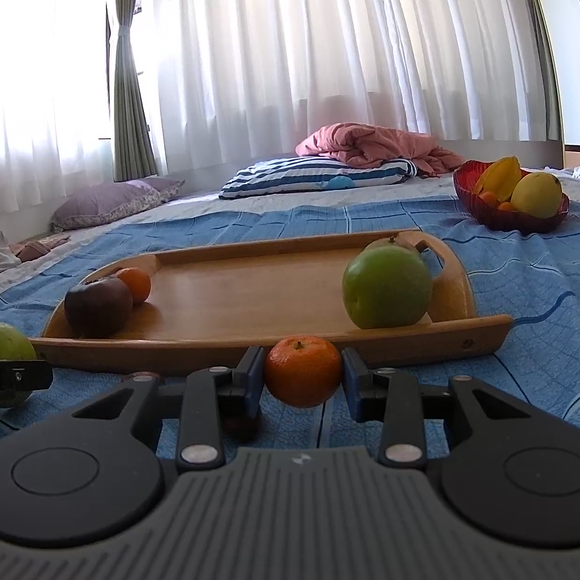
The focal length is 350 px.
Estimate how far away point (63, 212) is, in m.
1.27
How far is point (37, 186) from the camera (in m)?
1.11
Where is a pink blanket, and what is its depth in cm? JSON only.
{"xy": [373, 143], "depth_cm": 117.9}
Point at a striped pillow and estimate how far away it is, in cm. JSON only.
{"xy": [321, 178], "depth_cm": 119.5}
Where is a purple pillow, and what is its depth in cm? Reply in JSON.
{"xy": [110, 202], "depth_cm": 128.4}
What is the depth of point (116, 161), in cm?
157.9
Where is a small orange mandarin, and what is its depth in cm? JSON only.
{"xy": [303, 369], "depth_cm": 11.9}
